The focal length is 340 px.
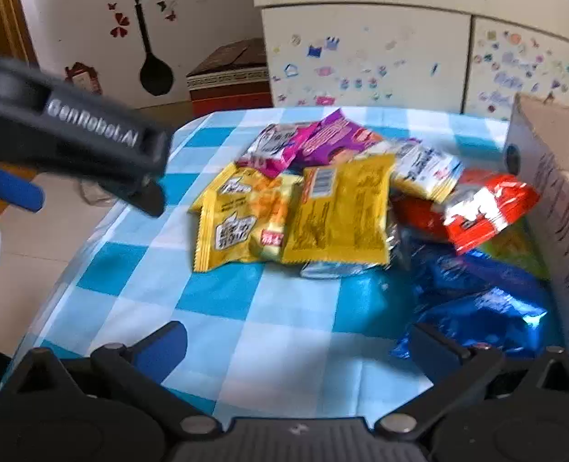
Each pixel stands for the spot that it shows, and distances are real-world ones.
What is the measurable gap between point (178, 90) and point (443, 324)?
1039mm

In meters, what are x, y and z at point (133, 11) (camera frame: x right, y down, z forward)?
(-0.459, -0.665, 0.791)

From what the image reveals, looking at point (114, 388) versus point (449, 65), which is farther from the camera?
point (449, 65)

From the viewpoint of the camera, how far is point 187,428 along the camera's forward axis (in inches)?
2.11

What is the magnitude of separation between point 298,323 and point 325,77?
33.6 cm

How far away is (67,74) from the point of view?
0.956 m

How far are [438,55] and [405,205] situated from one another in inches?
10.21

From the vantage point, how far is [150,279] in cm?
24.7

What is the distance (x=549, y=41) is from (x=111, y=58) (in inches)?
45.19

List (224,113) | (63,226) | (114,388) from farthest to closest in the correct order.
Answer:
(63,226) > (224,113) > (114,388)

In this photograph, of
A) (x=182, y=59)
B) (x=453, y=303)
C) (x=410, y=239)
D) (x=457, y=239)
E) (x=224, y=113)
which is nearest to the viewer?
(x=453, y=303)

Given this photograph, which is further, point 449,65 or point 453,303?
point 449,65

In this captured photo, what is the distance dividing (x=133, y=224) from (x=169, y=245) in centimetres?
5.9

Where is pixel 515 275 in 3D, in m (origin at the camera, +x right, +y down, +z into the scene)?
(0.132, 0.024, 0.160)

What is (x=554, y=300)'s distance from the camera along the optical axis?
0.572ft

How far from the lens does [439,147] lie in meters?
0.338

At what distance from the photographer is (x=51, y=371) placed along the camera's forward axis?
2.53 inches

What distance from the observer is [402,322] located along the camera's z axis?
0.193m

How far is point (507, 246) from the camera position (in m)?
0.208

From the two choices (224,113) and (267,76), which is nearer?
(224,113)

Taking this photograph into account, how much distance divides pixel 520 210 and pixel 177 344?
0.226m

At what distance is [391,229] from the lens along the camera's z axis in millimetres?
214

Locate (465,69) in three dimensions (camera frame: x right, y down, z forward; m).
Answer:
(0.230, -0.211, 0.357)
